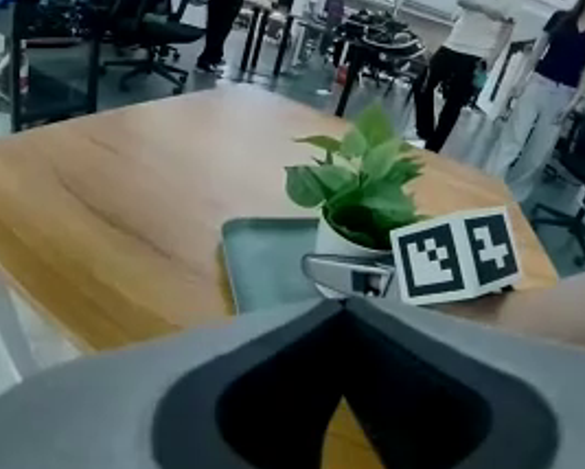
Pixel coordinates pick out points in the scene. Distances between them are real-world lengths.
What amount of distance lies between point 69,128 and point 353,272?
0.58m

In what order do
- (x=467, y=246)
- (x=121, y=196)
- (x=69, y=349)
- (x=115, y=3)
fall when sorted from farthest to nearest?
(x=115, y=3), (x=121, y=196), (x=69, y=349), (x=467, y=246)

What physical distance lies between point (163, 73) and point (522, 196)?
2895 mm

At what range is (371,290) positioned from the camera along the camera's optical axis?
319mm

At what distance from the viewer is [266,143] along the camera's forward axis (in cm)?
74.0

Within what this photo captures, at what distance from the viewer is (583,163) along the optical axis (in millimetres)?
1570

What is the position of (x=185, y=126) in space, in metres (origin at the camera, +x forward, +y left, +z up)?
(0.702, 0.245, 0.231)

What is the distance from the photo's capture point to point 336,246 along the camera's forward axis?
35.3cm

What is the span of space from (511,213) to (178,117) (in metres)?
0.87

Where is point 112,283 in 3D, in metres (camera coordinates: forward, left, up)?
(0.351, 0.192, -0.059)

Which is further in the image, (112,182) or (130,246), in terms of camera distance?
(112,182)

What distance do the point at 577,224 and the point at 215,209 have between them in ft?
7.24

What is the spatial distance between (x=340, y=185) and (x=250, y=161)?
1.104 feet

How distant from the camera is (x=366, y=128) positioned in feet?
1.22

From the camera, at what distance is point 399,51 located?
1.21 m

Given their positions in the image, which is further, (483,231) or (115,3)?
(115,3)

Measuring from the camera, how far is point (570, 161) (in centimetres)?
153.4

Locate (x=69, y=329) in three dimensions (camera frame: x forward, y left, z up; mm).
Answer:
(299, 210, -98)

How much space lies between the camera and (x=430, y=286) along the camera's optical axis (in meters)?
0.26

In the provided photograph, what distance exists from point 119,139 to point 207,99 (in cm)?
37.3

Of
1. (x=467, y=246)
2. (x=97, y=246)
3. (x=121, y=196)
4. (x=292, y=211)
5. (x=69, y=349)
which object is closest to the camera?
(x=467, y=246)

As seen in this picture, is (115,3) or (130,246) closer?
(130,246)

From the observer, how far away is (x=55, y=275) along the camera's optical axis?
334 millimetres
